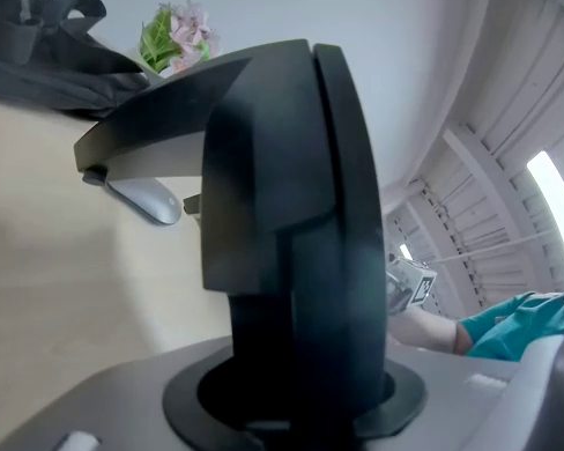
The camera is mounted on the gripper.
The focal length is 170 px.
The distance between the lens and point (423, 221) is 245 cm.
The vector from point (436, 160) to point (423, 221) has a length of 102 cm.
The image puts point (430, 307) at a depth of 328 cm.
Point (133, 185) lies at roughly 16 cm from the camera.
